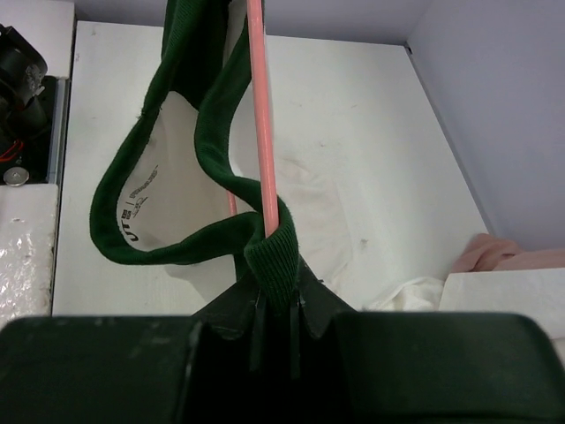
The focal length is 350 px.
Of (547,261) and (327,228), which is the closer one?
(547,261)

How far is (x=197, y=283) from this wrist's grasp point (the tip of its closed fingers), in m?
0.348

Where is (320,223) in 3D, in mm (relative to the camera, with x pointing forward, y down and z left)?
(558, 20, -66)

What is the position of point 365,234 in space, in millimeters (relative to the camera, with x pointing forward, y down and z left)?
(569, 39, -142)

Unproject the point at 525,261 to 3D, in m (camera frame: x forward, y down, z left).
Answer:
(0.410, 0.060, -0.294)

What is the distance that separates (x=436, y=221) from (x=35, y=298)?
616 millimetres

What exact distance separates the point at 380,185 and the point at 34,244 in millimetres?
536

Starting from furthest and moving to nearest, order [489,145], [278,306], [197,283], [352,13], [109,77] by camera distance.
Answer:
[352,13] > [489,145] > [109,77] > [197,283] > [278,306]

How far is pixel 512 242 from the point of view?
22.36 inches

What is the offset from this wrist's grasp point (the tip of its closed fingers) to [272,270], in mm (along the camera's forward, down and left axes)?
(-53, -4, 2)

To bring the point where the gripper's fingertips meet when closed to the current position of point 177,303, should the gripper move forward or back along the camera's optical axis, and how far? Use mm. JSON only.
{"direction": "forward", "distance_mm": 306}

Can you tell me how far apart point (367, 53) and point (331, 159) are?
33.1cm

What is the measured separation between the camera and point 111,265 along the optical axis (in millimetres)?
457

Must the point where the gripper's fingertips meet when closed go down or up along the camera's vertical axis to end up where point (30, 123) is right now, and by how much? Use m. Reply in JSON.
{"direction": "up", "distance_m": 0.141}

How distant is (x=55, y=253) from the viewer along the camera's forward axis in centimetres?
45.2

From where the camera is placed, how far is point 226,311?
3.26 inches

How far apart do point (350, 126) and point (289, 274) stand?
61.6 cm

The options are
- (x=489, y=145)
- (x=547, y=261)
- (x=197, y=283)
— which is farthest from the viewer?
(x=489, y=145)

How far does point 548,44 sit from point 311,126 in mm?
394

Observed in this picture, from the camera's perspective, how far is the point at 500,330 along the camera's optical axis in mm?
33

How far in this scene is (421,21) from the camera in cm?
80.7

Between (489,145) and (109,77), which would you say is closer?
(109,77)

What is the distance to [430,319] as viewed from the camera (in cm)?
3.4

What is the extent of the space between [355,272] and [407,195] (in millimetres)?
191

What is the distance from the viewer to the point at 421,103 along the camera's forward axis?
2.470 ft

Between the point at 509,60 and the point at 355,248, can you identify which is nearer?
the point at 355,248

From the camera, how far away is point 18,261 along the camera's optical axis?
432mm
